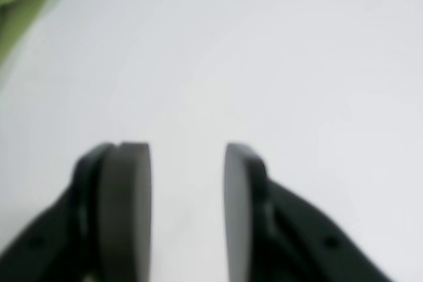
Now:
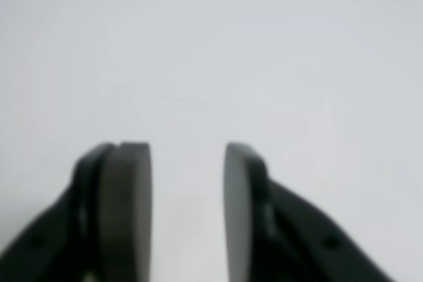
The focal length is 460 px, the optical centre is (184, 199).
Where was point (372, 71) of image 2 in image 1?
[228, 47]
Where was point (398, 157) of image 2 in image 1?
[249, 125]
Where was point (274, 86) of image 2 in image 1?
[137, 65]
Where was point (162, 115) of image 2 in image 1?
[29, 97]
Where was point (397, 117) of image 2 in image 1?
[249, 89]
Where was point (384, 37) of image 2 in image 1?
[240, 16]
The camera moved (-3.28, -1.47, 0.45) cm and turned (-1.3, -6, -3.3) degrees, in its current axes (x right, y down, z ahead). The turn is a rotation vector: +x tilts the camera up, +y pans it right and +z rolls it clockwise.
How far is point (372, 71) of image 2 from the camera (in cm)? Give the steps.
Match in image 1: (228, 47)
Lens distortion: small
Without the rotation = (228, 47) rotated by (1.3, 6, 3.3) degrees = (287, 37)
Parallax in x = 287 - 372 = -85 px
Pixels from centre = 287 - 184 = 103 px
Depth = (focal length · move right - pixels from centre · move ahead) / parallax = (460 · (-3.28) - 103 · 0.45) / (-85) = (-1508.8 - 46.35) / (-85) = -1555.15 / (-85) = 18.3 cm
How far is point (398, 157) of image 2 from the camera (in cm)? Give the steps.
Match in image 1: (249, 125)
Lens distortion: small
Without the rotation = (249, 125) rotated by (1.3, 6, 3.3) degrees = (304, 118)
Parallax in x = 304 - 398 = -94 px
Pixels from centre = 304 - 184 = 120 px
Depth = (focal length · move right - pixels from centre · move ahead) / parallax = (460 · (-3.28) - 120 · 0.45) / (-94) = (-1508.8 - 54) / (-94) = -1562.8 / (-94) = 16.6 cm
